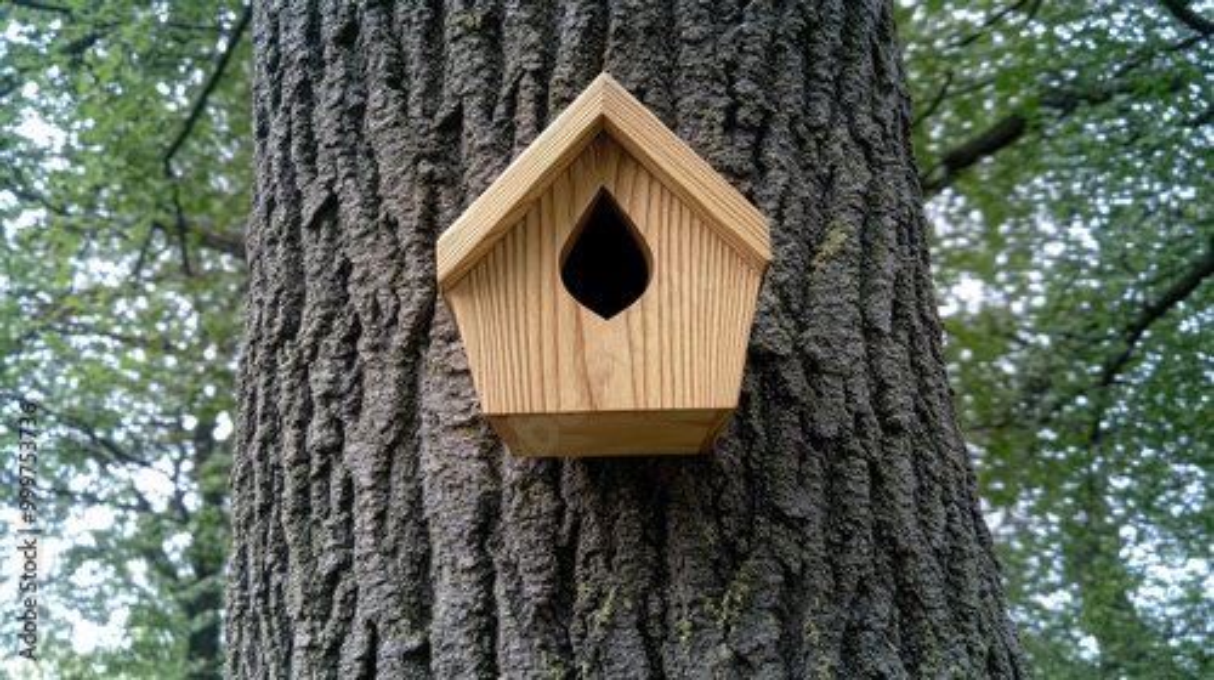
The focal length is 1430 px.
Find which of the teardrop-shaped entrance hole at (605, 258) and the birdhouse roof at (569, 146) lies farther from the camera.
1. the birdhouse roof
2. the teardrop-shaped entrance hole
Answer:
2. the teardrop-shaped entrance hole
Report the point-to-point distance between the spot at (331, 520) and the birdhouse roof at (569, 146).
1. 14.0 inches
2. 9.0 inches
Answer:
1. 14.0 inches
How far do you reckon the spot at (452, 380) is from the teardrop-shaped entrance hole at (605, 258)?
1. 9.9 inches
2. 5.6 inches
Answer:
2. 5.6 inches
distance from camera to the spot at (710, 69)?
1. 67.9 inches
2. 16.4 inches
3. 42.3 inches
4. 26.3 inches
Answer:
3. 42.3 inches
Report the depth value at the spot at (452, 380).
1. 61.6 inches
2. 41.2 inches
Answer:
2. 41.2 inches
